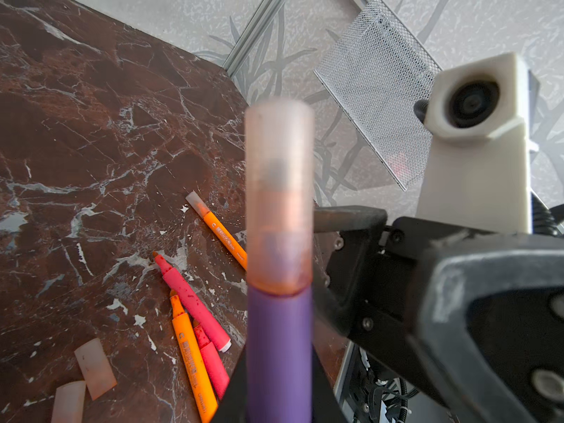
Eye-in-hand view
distance camera to the spot at pixel (232, 88) (inches): 27
measured depth of the spot at pixel (360, 235) (inches): 5
Distance (the spot at pixel (220, 232), the spot at pixel (360, 235)) (inches): 9
which nearer the spot at pixel (468, 113) or the spot at pixel (381, 126): spot at pixel (468, 113)
Euclidean distance the spot at pixel (232, 88) to the spot at pixel (223, 198) (inches): 17
